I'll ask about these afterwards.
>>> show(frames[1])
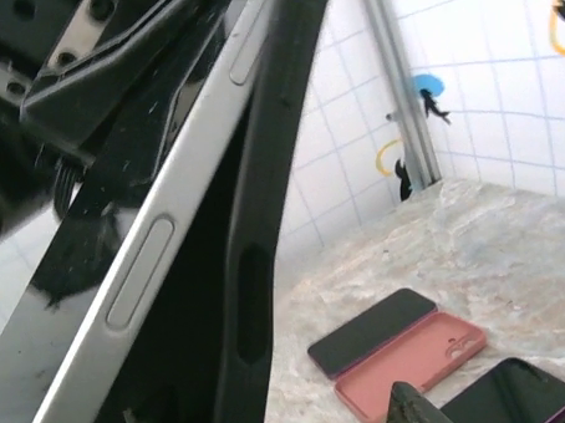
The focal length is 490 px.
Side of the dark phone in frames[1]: right.
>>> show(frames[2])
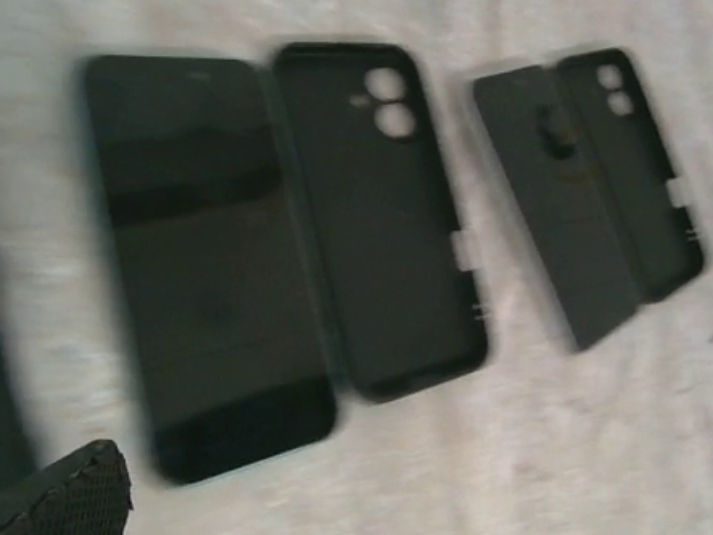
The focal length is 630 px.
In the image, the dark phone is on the left.
